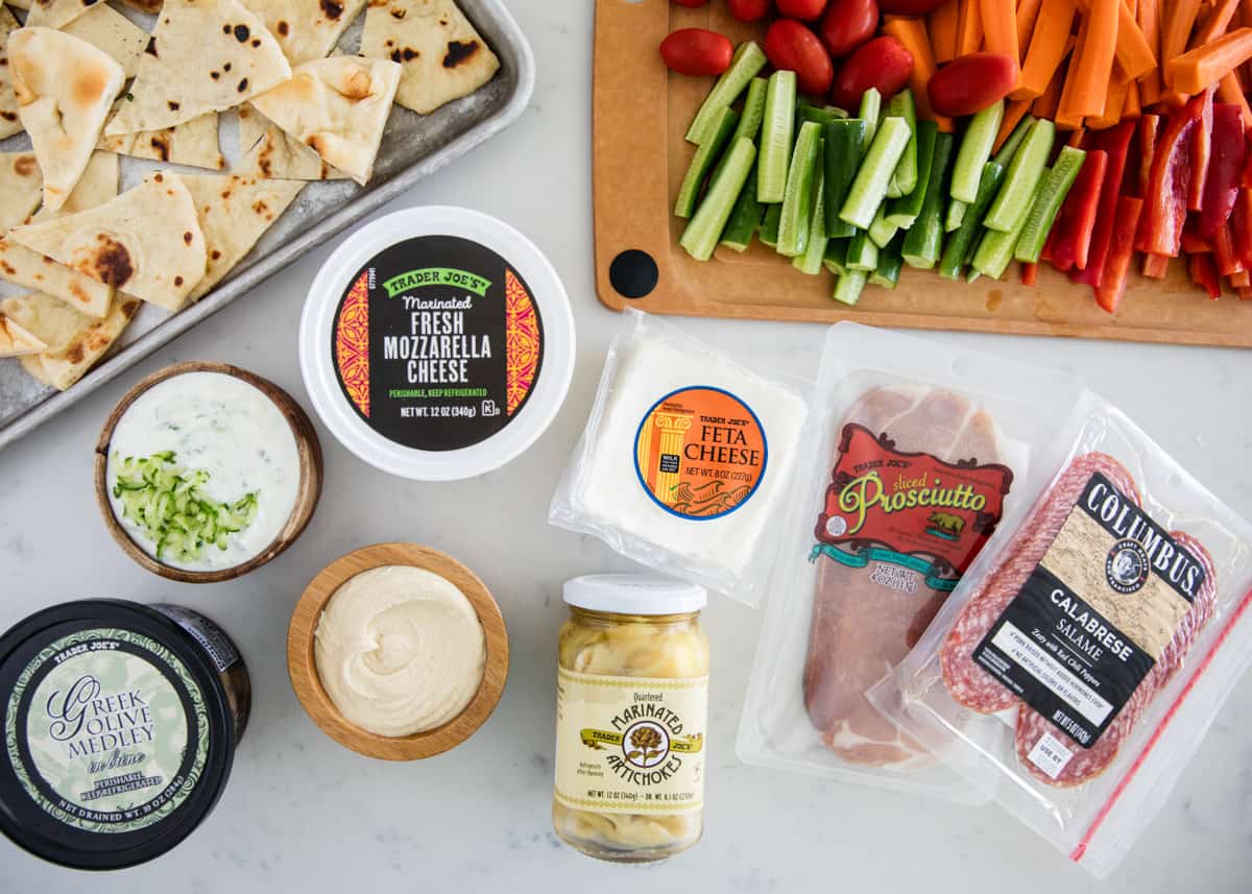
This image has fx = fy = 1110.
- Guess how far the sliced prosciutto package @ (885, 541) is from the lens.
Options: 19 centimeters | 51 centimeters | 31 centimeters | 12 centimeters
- 51 centimeters
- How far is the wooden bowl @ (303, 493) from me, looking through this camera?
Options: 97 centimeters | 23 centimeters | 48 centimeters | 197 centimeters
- 48 centimeters
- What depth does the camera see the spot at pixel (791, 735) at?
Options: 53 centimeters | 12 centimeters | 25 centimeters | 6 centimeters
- 53 centimeters
